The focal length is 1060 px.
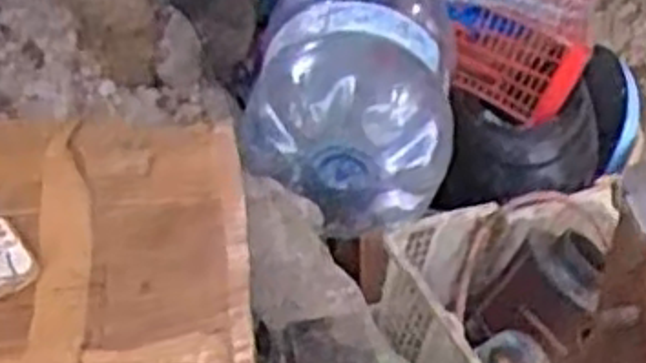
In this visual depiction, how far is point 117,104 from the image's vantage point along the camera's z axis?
1.219 m

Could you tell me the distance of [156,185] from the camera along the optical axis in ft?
3.208

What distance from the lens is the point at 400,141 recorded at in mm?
1155

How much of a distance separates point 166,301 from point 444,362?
483 mm

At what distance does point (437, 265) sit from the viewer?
1384mm

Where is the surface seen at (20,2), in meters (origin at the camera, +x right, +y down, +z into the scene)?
(-0.347, -0.205, 1.272)

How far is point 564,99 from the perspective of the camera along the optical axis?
1.408 metres

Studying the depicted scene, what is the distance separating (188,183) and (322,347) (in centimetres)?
19.1

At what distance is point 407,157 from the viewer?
1.168 metres

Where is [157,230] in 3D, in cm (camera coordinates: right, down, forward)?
(-14.1, 4.3, 92.8)

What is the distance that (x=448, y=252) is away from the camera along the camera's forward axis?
1.370 m

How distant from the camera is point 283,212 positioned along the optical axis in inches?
43.13

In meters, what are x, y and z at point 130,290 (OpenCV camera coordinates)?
(-0.157, 0.090, 0.884)

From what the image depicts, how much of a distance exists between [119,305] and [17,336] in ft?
0.270

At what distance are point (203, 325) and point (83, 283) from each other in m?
0.127

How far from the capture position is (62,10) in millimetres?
1295
